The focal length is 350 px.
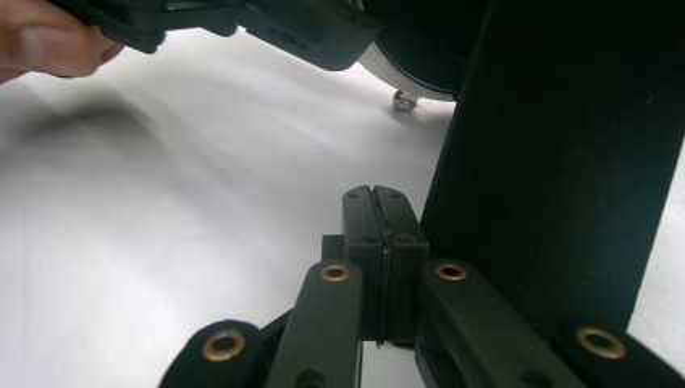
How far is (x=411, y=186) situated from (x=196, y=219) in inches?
3.55

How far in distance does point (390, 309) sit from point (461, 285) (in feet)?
0.061

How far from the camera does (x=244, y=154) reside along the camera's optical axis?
0.538 feet

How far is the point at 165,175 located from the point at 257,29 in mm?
83

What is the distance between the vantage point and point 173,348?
114 millimetres

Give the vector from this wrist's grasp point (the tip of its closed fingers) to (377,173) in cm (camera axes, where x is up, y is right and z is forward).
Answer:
(1.5, 0.7, 4.3)

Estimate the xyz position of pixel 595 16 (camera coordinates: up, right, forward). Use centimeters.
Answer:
(5.0, 7.2, 9.9)

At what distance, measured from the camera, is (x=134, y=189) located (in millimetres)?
153

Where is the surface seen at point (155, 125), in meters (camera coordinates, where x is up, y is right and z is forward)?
(0.035, -0.094, 0.177)

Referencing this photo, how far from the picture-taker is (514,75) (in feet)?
0.287

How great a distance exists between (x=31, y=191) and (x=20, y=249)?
0.100 feet

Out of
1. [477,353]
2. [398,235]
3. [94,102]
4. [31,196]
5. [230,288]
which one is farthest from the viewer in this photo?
[94,102]

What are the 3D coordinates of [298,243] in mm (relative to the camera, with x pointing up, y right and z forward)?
(-19, -17, 135)

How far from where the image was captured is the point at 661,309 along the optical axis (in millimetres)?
116

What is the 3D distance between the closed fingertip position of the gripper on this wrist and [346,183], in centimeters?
4.2

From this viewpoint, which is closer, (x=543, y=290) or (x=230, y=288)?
(x=543, y=290)

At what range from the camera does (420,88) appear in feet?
0.475

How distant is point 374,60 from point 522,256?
9.0 centimetres

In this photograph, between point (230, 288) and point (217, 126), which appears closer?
point (230, 288)

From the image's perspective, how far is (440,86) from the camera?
0.143m

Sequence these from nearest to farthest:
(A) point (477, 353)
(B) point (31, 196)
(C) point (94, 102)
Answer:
1. (A) point (477, 353)
2. (B) point (31, 196)
3. (C) point (94, 102)

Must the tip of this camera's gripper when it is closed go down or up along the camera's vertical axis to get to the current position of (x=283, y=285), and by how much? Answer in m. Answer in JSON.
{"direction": "down", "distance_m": 0.026}

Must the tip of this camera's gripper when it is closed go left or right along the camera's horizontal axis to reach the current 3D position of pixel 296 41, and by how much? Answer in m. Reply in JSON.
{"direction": "left", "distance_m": 0.024}

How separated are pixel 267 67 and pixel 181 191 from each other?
0.094 meters

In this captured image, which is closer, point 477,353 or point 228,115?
point 477,353

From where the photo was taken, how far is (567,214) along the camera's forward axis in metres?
0.083

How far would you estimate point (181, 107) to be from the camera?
0.607ft
